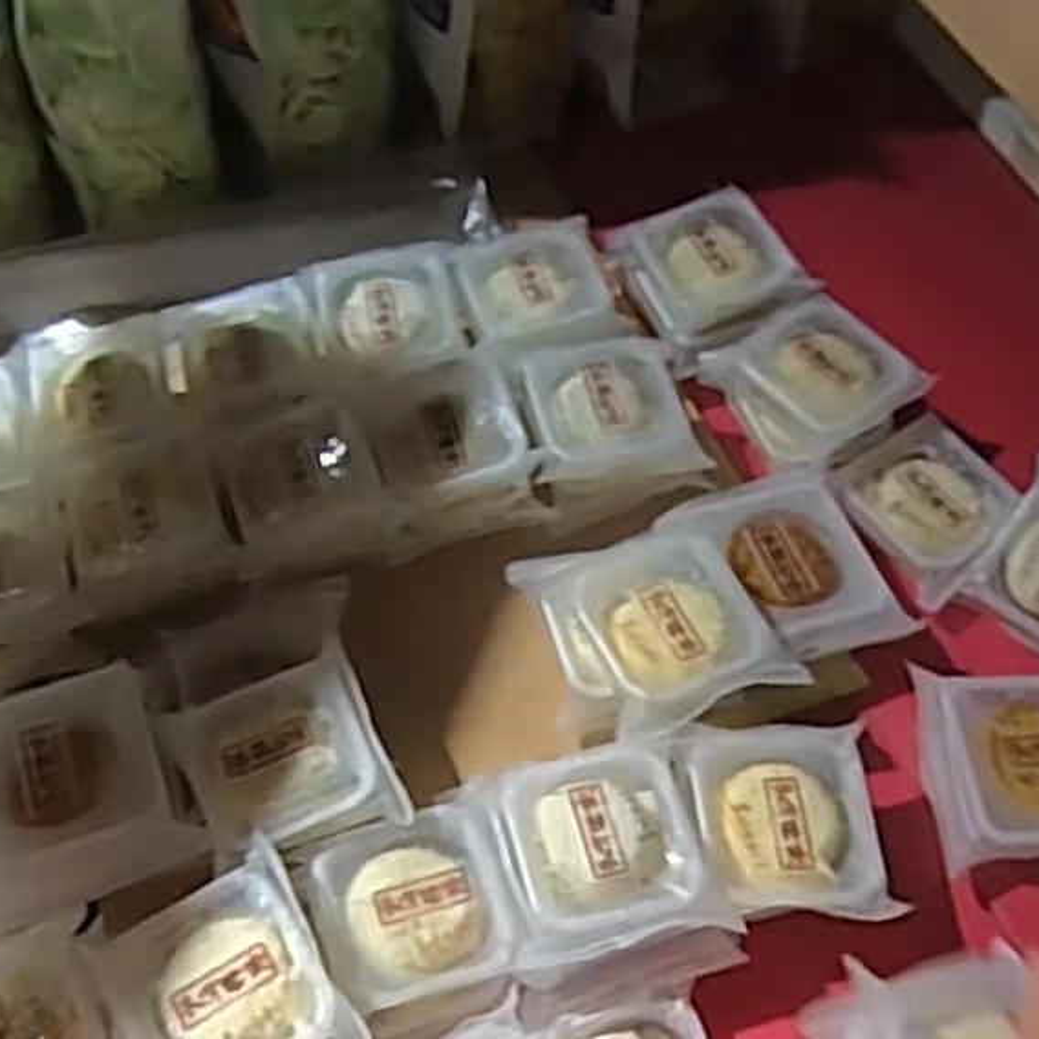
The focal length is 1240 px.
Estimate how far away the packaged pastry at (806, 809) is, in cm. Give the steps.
Endpoints: (676, 740), (910, 911)
Physical size: about 13.5 cm
Size in pixels = sqrt((910 - 676)^2 + (911 - 740)^2) = 290 px
Distance = focal length * physical size / size in pixels = 1240 * 13.5 / 290 = 57.7 cm
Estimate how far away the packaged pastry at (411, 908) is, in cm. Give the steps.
Endpoints: (314, 929), (505, 872)
Physical size: about 8.8 cm
Size in pixels = sqrt((505 - 314)^2 + (929 - 872)^2) = 199 px
Distance = focal length * physical size / size in pixels = 1240 * 8.8 / 199 = 54.8 cm
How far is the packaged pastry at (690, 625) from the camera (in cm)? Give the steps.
Endpoints: (615, 736), (807, 668)
Physical size: about 10.2 cm
Size in pixels = sqrt((807 - 615)^2 + (736 - 668)^2) = 204 px
Distance = focal length * physical size / size in pixels = 1240 * 10.2 / 204 = 62.0 cm
